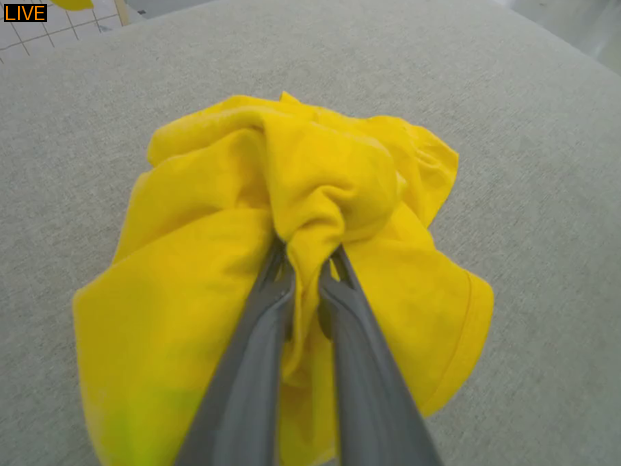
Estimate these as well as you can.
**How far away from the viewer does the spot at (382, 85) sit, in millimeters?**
~265 millimeters.

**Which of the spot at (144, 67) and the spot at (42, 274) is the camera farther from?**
The spot at (144, 67).

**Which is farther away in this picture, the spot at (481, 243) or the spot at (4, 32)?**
The spot at (4, 32).

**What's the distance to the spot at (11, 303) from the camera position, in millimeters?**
~133 millimeters.

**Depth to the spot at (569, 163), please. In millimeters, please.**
~264 millimeters.

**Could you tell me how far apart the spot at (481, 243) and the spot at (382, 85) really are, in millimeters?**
~147 millimeters.

